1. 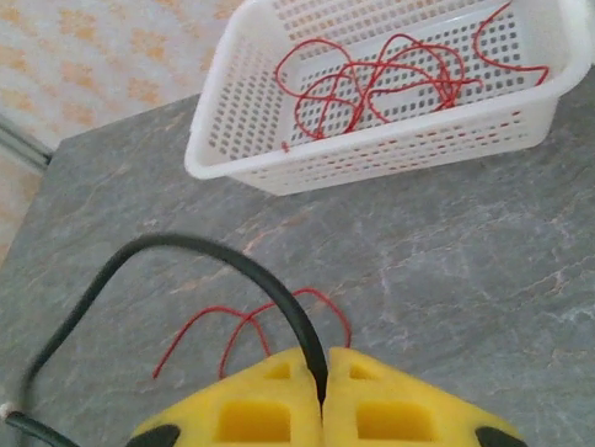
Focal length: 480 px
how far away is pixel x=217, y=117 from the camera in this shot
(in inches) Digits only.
19.3

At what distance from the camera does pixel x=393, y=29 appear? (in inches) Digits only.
21.3

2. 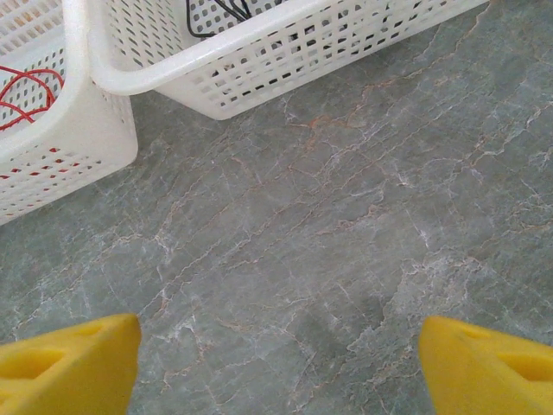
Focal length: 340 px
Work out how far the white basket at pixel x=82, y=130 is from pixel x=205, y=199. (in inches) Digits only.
3.8

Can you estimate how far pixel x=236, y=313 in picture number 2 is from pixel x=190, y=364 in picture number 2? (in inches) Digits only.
1.9

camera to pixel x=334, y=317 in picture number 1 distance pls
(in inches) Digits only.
16.6

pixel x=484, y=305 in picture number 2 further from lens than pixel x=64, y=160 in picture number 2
no

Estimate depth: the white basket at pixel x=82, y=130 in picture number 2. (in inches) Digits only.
8.3

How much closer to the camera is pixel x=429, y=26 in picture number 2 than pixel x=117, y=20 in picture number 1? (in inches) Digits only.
14.3

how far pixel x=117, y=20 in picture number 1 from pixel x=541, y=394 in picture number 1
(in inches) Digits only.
24.6

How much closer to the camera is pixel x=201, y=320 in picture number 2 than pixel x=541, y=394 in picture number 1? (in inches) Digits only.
3.0

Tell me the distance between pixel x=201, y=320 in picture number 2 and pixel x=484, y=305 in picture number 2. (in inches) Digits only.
7.2

